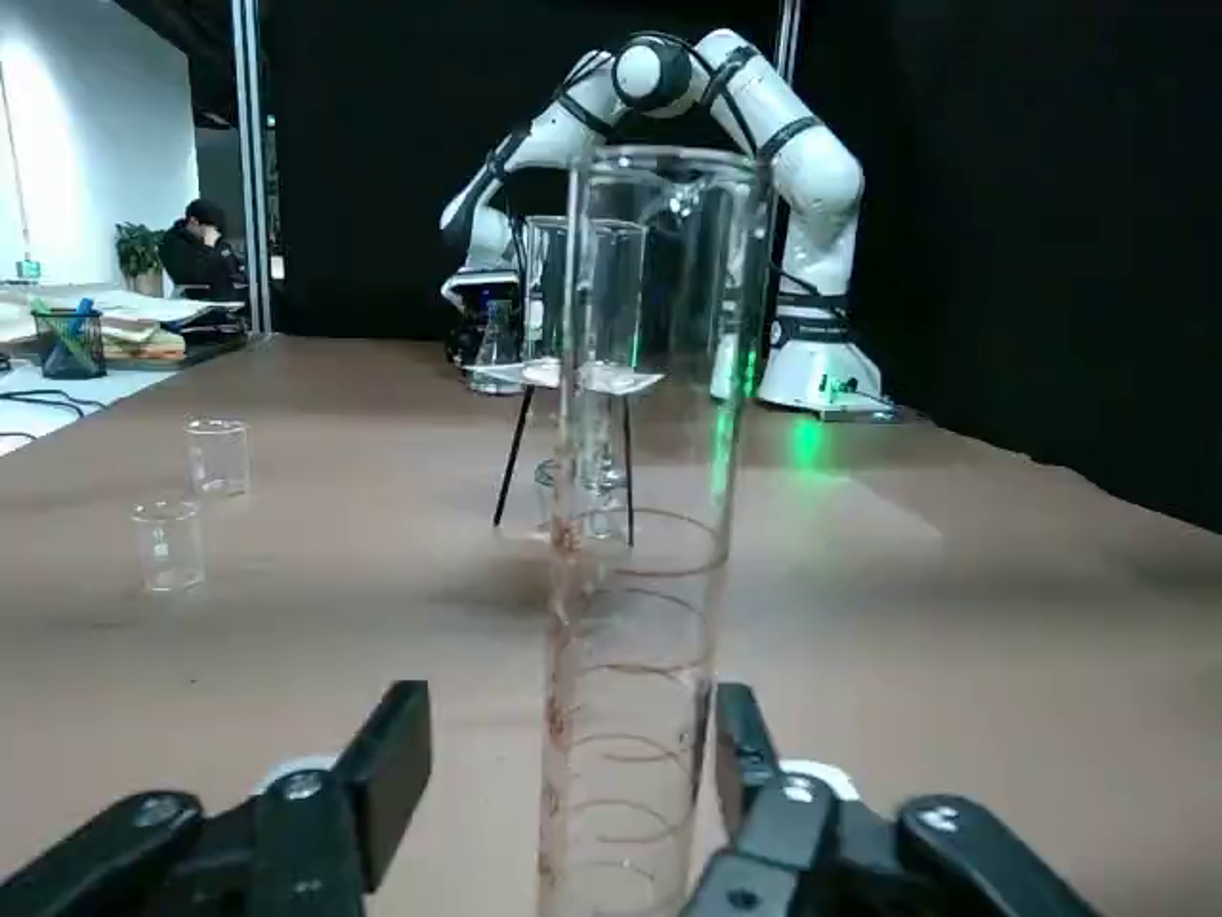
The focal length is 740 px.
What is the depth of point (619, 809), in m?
0.14
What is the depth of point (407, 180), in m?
1.61
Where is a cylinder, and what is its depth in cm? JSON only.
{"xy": [638, 558], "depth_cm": 12.1}
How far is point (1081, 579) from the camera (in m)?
0.59
